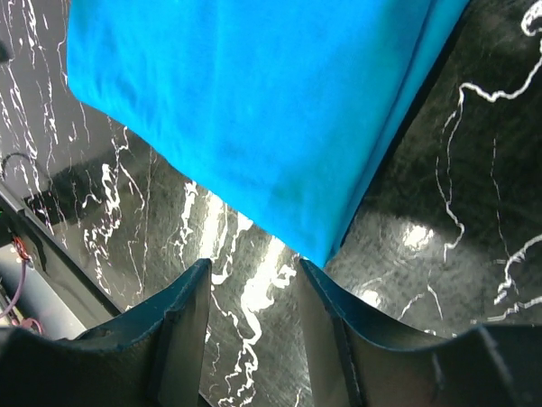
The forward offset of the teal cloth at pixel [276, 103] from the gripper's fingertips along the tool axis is 54 millimeters.
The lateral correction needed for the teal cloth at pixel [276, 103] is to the right.
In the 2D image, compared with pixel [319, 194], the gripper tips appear lower.
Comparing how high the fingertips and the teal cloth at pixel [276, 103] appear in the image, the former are lower.
